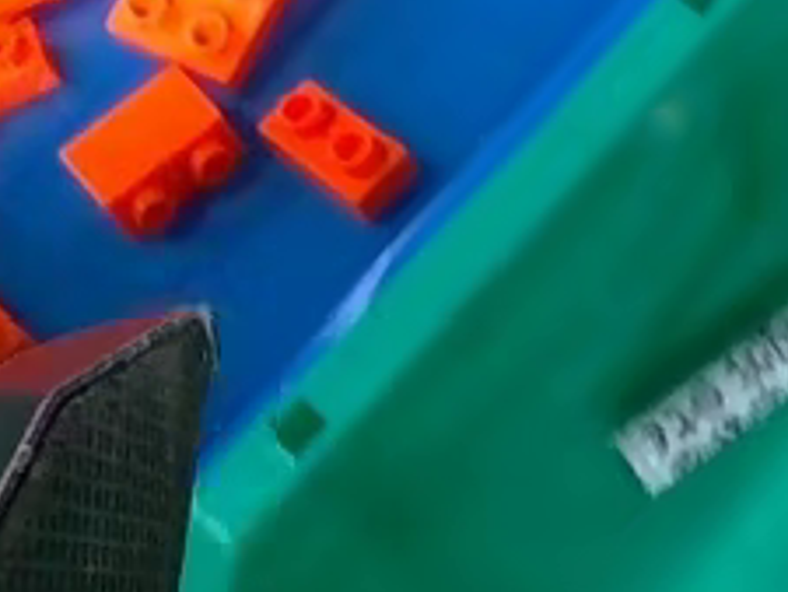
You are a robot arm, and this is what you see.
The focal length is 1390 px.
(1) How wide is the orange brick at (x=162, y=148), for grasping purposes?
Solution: 2.9 cm
